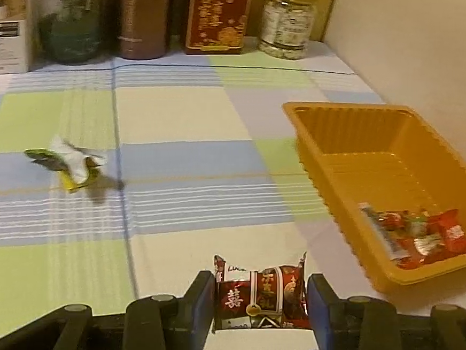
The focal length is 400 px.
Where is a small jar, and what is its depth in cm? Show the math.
Location: (289, 19)
Endpoints: (262, 15), (313, 24)
Apparent size = √((313 - 262)² + (24 - 15)²) = 52 px
Physical size ≈ 9.7 cm
Depth = focal length × physical size / apparent size = 400 × 9.7 / 52 = 74.6 cm
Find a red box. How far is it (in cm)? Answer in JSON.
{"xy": [220, 9], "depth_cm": 64.6}
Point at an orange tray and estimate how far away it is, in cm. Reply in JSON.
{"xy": [380, 114], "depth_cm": 52.7}
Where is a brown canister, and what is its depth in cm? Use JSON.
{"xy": [142, 0], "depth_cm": 58.1}
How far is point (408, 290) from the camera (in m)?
0.374
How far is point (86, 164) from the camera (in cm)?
36.8
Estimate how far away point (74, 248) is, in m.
0.342
